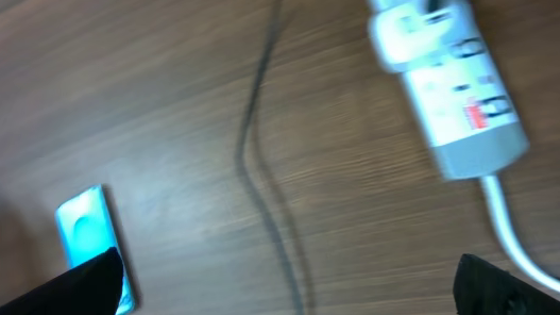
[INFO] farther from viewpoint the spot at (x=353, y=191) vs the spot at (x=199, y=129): the spot at (x=199, y=129)
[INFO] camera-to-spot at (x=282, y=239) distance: 33.8 cm
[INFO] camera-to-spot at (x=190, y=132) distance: 38.0 cm
